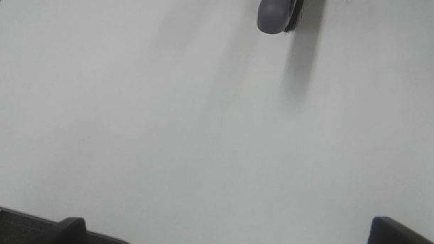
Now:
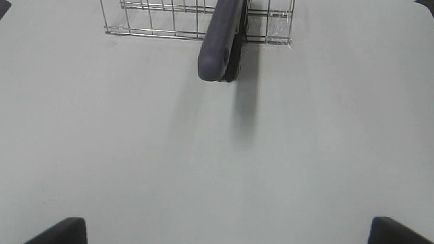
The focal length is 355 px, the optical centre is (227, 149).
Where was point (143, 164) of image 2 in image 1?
[184, 113]
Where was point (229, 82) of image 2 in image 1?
[286, 32]
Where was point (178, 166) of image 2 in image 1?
[220, 119]
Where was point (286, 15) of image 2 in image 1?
out of view
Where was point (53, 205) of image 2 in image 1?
[92, 143]
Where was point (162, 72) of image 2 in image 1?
[215, 11]
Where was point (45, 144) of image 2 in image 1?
[88, 76]
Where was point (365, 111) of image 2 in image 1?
out of view
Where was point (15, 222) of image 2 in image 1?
[54, 154]
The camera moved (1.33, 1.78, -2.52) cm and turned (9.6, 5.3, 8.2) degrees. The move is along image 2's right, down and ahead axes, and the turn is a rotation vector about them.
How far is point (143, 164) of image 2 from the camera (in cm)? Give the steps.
In image 1: (184, 113)
Lens distortion: small
Corrected for the turn = (184, 113) rotated by (-9.6, -5.3, -8.2) degrees = (150, 181)
Parallax in y = 181 - 164 = 17 px
Pixels from centre = 181 - 149 = 32 px
Depth = (focal length · move down - pixels from centre · move ahead) / parallax = (355 · 1.78 - 32 · (-2.52)) / 17 = (631.9 - (-80.64)) / 17 = 712.54 / 17 = 41.9 cm
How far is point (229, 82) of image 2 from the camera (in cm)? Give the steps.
In image 1: (286, 32)
Lens distortion: small
Corrected for the turn = (286, 32) rotated by (-9.6, -5.3, -8.2) degrees = (239, 91)
Parallax in x = 239 - 229 = 10 px
Pixels from centre = 239 - 227 = 12 px
Depth = (focal length · move right - pixels from centre · move ahead) / parallax = (355 · 1.33 - 12 · (-2.52)) / 10 = (472.15 - (-30.24)) / 10 = 502.39 / 10 = 50.2 cm
